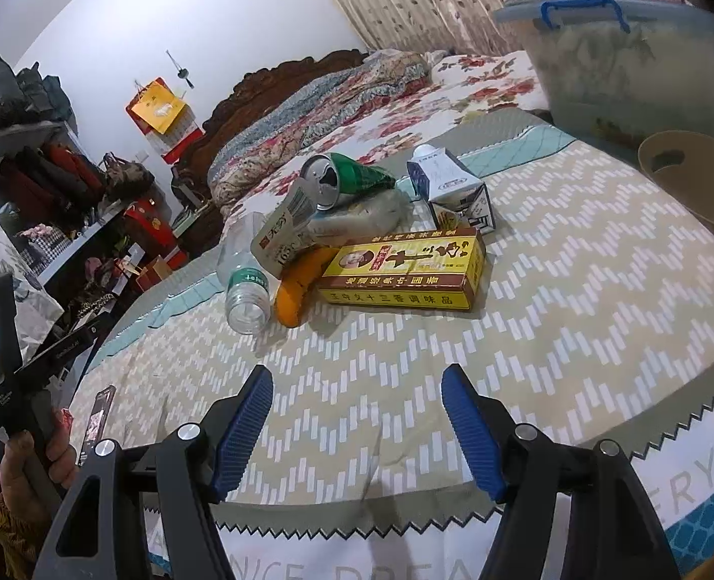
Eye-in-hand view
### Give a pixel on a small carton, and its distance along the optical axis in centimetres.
x=450, y=195, 21.6cm

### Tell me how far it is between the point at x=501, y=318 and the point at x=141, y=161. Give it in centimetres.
approximately 260.1cm

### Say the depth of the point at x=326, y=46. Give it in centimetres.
approximately 181.4cm

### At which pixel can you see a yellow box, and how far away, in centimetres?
x=405, y=275, 20.7cm

